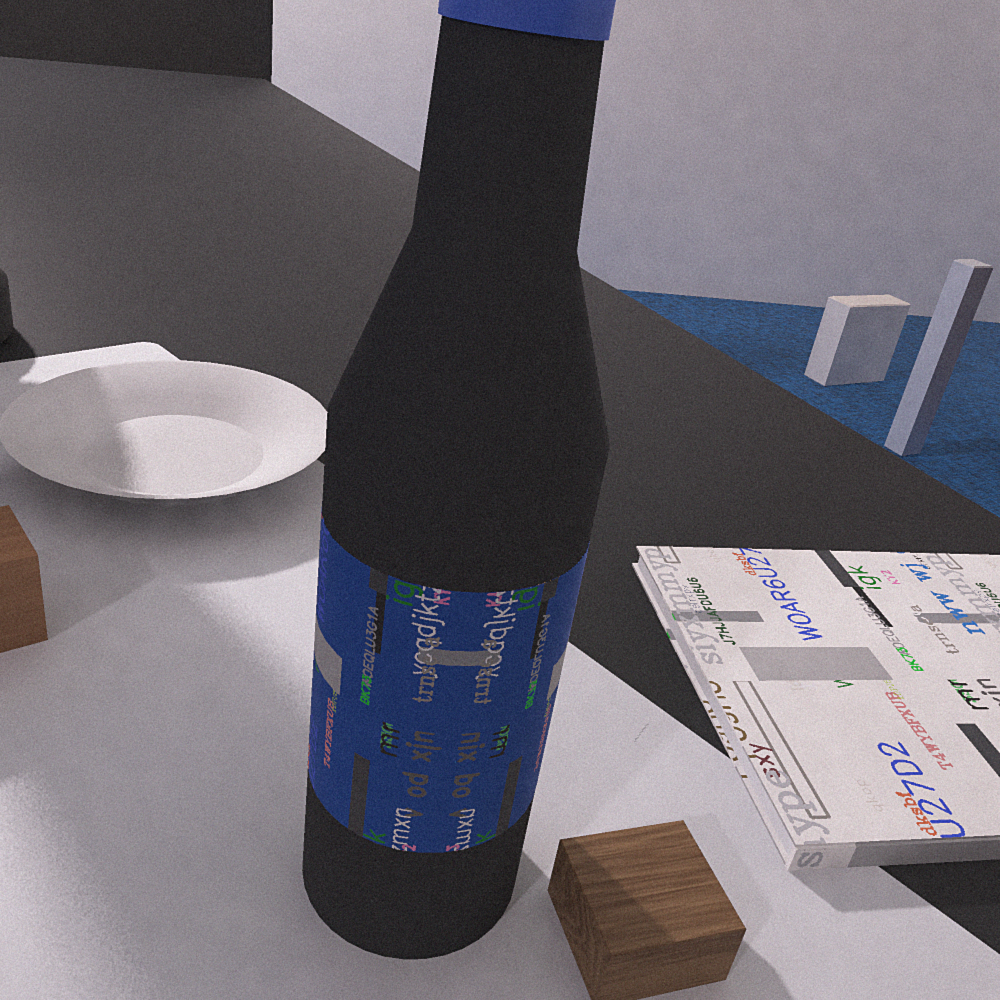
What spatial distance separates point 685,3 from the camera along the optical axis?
2.918 meters

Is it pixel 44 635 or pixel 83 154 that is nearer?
pixel 44 635

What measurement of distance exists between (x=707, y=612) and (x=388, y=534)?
0.226 meters

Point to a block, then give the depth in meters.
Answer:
[643,912], 0.240 meters

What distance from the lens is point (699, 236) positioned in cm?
330.2

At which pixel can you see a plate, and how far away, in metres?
[165,430], 0.465 metres

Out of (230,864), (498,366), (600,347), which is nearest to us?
(498,366)

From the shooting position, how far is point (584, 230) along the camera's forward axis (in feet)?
10.578

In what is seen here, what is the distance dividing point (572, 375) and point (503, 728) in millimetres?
81

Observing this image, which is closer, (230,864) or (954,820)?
(230,864)

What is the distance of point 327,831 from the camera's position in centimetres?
23.4

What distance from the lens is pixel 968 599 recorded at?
419 millimetres

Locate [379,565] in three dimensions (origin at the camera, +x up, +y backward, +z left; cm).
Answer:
(-1.3, -18.9, 2.4)

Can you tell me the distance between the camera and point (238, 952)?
239 millimetres

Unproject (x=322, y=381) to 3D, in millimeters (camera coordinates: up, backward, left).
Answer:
(69, -552, 103)

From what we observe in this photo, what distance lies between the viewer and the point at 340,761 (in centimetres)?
22.0

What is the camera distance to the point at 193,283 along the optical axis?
668mm

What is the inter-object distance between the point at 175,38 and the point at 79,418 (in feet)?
4.316

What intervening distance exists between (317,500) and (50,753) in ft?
0.574
